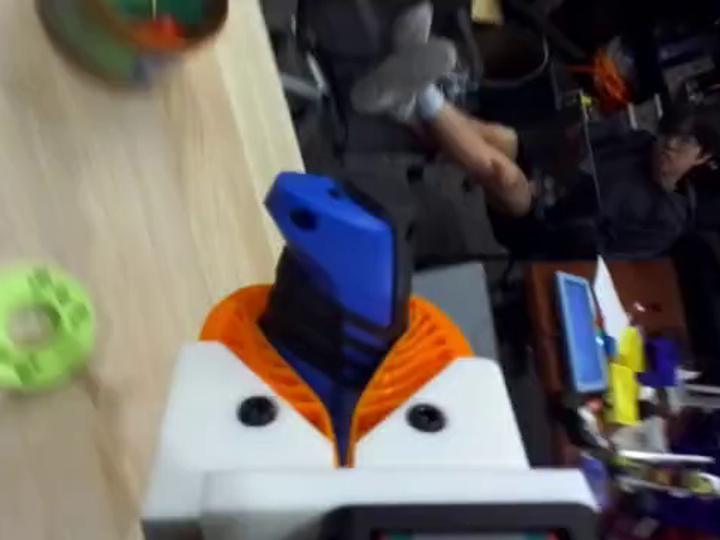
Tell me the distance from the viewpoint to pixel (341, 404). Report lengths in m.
0.16 metres
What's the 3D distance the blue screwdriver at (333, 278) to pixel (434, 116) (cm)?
145 centimetres
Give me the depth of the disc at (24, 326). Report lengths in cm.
37 centimetres
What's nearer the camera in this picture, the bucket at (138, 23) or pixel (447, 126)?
the bucket at (138, 23)
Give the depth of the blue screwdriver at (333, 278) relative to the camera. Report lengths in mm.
157 millimetres
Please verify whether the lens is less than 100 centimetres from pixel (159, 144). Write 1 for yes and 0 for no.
1
